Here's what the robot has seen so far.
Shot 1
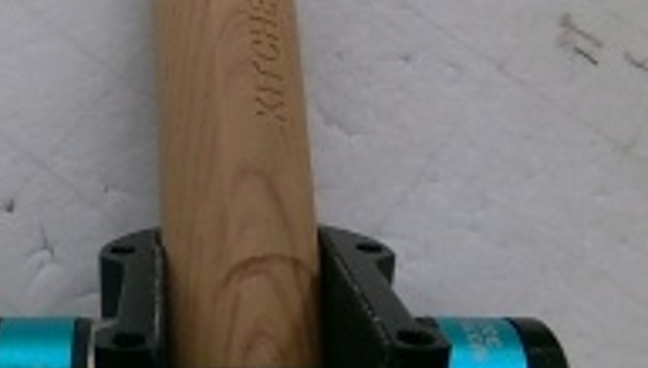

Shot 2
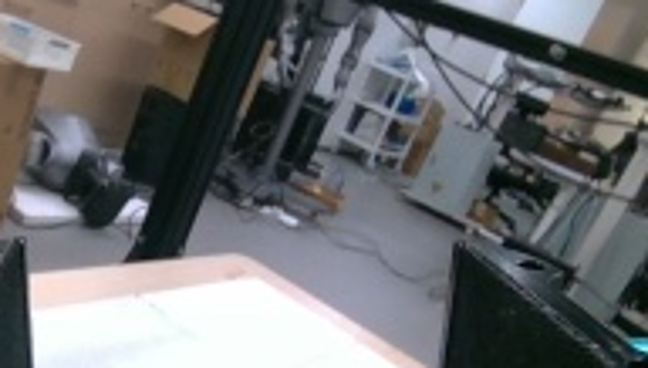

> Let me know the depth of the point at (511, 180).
4829 mm
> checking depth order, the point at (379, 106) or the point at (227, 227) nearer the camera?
the point at (227, 227)
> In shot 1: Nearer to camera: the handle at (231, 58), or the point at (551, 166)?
the handle at (231, 58)
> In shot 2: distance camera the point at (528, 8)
5180 mm
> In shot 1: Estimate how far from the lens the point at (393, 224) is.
118 mm
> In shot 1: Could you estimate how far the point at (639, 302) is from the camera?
121 mm
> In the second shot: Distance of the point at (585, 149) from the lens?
4612 mm
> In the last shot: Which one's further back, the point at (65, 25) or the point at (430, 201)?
the point at (430, 201)
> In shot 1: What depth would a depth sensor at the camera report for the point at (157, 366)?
69 mm
